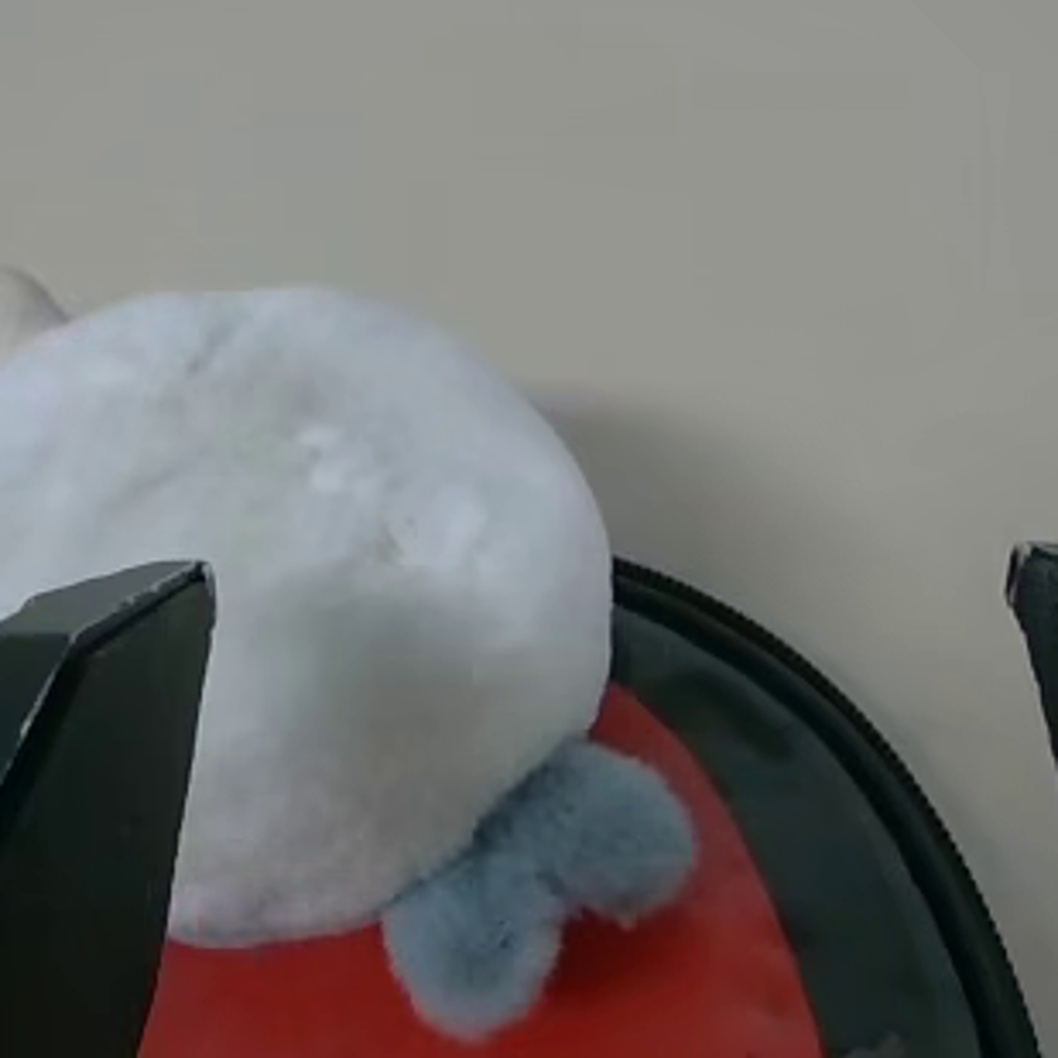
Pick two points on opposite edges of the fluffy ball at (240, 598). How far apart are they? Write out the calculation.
Physical size ~ 6.8 cm
Edges: (237, 943), (244, 293)
Size in pixels = sqrt((244 - 237)**2 + (943 - 293)**2) = 650 px
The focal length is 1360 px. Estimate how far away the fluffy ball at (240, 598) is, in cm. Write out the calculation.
Depth = focal length * physical size / size in pixels = 1360 * 6.8 / 650 = 14.2 cm
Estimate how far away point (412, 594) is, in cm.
13.2
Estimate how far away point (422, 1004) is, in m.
0.137
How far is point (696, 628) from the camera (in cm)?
17.3
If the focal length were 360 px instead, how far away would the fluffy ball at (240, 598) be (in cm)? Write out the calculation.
Depth = focal length * physical size / size in pixels = 360 * 6.8 / 650 = 3.8 cm
